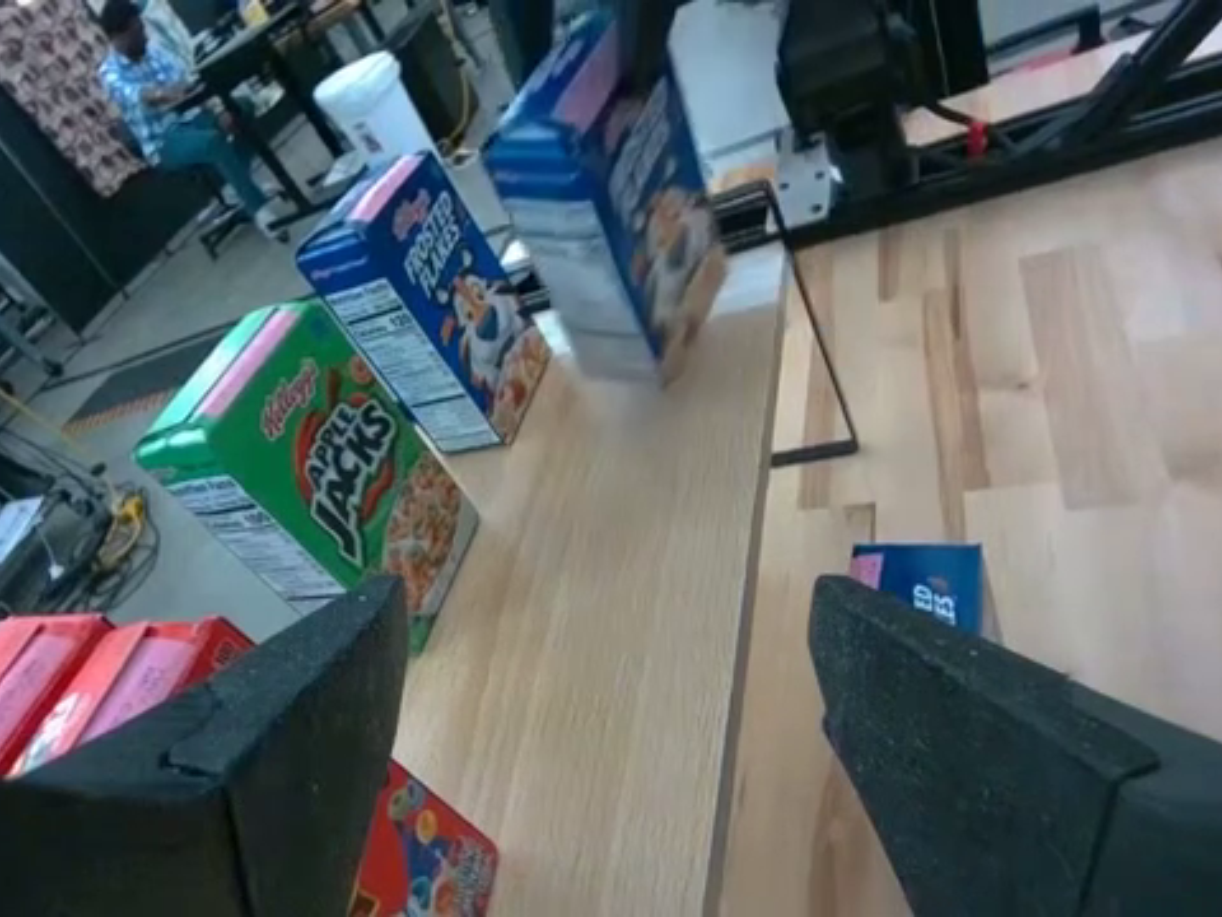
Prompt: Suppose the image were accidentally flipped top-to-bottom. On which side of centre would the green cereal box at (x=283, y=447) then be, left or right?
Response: left

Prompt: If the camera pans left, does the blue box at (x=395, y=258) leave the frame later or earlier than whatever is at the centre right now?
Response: later

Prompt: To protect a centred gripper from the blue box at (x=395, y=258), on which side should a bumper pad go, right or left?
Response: left

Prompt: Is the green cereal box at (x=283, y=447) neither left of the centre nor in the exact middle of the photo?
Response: no

